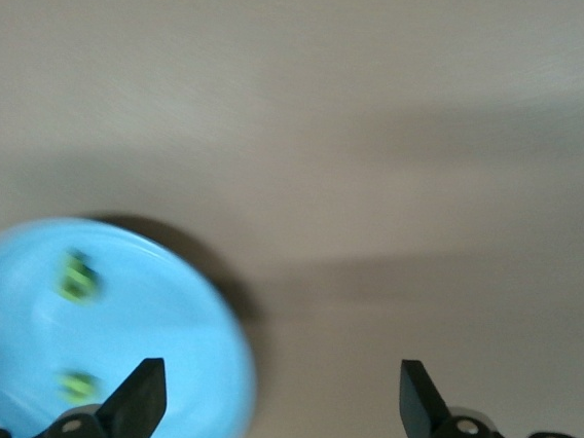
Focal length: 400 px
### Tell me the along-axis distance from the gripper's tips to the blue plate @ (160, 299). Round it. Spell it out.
Ten centimetres

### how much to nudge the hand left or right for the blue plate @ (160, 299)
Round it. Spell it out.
Left by nine centimetres

